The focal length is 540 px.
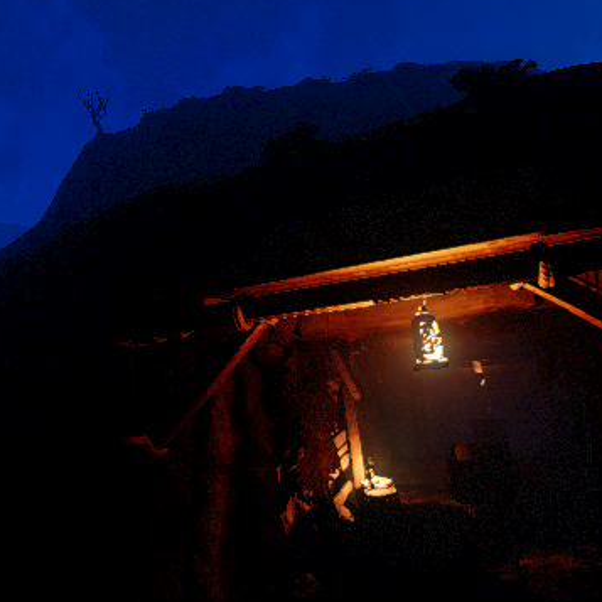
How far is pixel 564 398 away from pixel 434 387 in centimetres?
684

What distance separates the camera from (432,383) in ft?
86.8

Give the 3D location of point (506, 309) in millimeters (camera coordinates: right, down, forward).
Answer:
(2098, 85, 6100)

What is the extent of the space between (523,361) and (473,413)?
12127 mm

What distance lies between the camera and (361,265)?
14.7 feet

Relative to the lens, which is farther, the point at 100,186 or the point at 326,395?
the point at 100,186

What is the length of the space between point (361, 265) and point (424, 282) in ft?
1.88

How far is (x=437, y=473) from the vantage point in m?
14.5

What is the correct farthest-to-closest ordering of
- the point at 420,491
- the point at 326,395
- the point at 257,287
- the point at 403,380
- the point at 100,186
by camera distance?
the point at 100,186, the point at 403,380, the point at 420,491, the point at 326,395, the point at 257,287

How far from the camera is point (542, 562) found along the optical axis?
9251mm

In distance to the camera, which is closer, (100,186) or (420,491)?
(420,491)

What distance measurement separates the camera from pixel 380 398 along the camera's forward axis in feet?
53.9

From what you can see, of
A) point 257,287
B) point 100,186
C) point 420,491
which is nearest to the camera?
point 257,287

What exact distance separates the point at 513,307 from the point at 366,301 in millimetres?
2524

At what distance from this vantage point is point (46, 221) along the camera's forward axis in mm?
34835

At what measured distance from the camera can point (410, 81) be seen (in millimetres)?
40388

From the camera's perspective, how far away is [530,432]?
4083 cm

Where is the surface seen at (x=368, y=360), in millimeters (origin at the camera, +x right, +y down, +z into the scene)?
(1928, 1755, 16715)

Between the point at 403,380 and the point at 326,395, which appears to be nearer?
the point at 326,395

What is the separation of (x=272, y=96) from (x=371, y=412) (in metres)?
28.6

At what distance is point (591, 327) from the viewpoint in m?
7.52

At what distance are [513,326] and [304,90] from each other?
3165 centimetres

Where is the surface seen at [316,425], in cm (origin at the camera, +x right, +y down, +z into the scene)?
(21, 202, 892)
